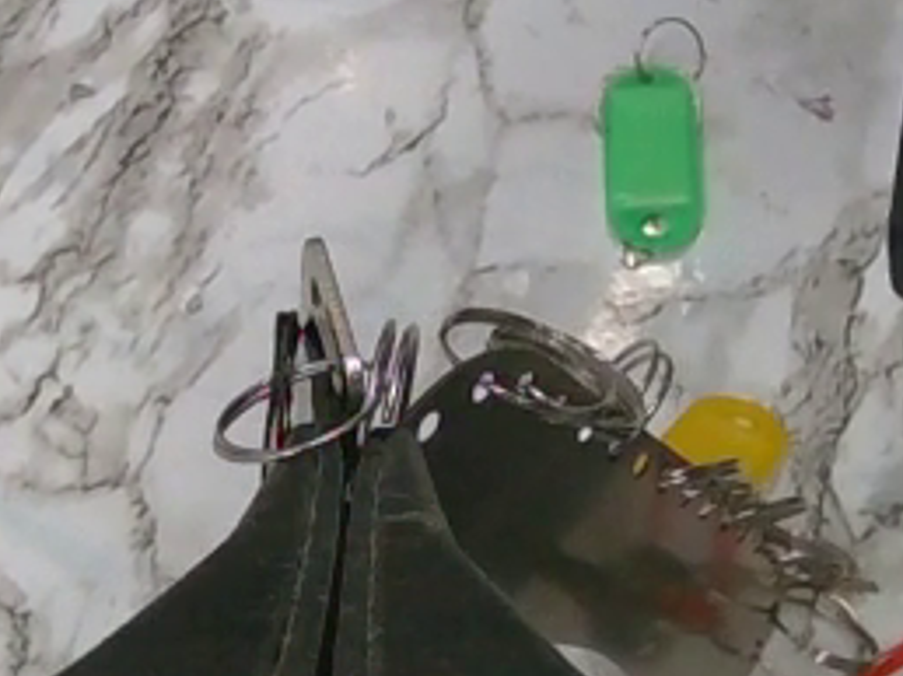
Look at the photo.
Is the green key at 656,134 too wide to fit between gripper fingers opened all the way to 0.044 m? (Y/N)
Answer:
N
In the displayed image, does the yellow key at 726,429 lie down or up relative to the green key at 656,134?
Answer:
Down
